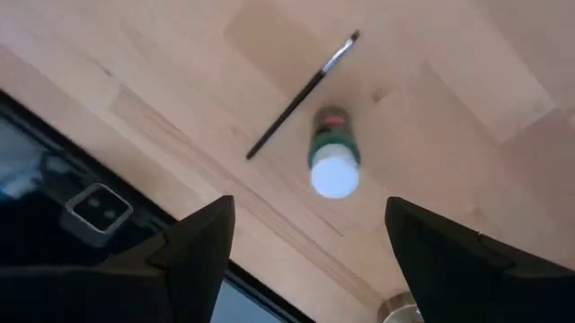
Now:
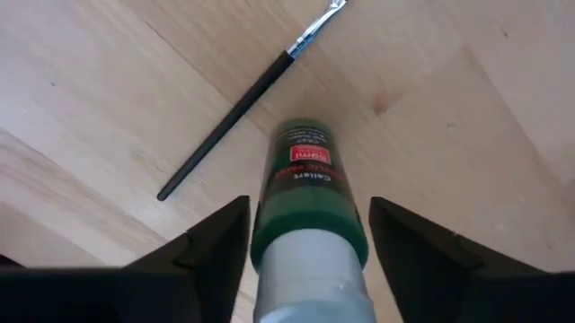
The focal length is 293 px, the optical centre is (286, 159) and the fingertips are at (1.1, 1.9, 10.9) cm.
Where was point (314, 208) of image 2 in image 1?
[335, 136]
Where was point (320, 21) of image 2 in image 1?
[340, 52]
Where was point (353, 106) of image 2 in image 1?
[361, 98]
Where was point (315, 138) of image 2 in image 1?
[338, 114]
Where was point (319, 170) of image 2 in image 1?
[339, 125]
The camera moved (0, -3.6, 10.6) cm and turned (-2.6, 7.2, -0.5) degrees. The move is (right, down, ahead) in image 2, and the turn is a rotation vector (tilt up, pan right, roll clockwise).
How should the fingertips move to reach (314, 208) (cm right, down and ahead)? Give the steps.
In image 1: (335, 136)
Lens distortion: small
Corrected for the turn = (335, 136) rotated by (2.6, -7.2, 0.5) degrees = (298, 123)
Disparity in y = 123 − 208 = -85 px
Pixels from centre = 123 − 159 = -36 px
Depth = (focal length × move down − pixels from centre × move ahead) / disparity = (293 × (-3.6) − (-36) × 10.6) / (-85) = (-1054.8 − (-381.6)) / (-85) = -673.2 / (-85) = 7.9 cm
Right of the camera = (x − centre x) × depth / focal length = (314 − 286) × 7.9 / 293 = 0.8 cm
Down from the camera = (y − centre y) × depth / focal length = (208 − 159) × 7.9 / 293 = 1.3 cm
Offset = (right, down, depth) − fingertips = (0.8, 1.3, 7.9) − (1.1, 1.9, 10.9) = (-0.3, -0.6, -3.0) cm
Between the fingers? maybe
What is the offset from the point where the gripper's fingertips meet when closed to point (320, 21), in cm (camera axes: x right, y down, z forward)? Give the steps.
In image 1: (340, 52)
Lens distortion: small
Corrected for the turn = (340, 52) rotated by (2.6, -7.2, 0.5) degrees = (304, 39)
Disparity in y = 39 − 21 = 18 px
Pixels from centre = 39 − 159 = -120 px
Depth = (focal length × move down − pixels from centre × move ahead) / disparity = (293 × (-3.6) − (-120) × 10.6) / 18 = (-1054.8 − (-1272)) / 18 = 217.2 / 18 = 12.1 cm
Right of the camera = (x − centre x) × depth / focal length = (320 − 286) × 12.1 / 293 = 1.4 cm
Down from the camera = (y − centre y) × depth / focal length = (21 − 159) × 12.1 / 293 = -5.7 cm
Offset = (right, down, depth) − fingertips = (1.4, -5.7, 12.1) − (1.1, 1.9, 10.9) = (0.3, -7.6, 1.2) cm
Between the fingers? no
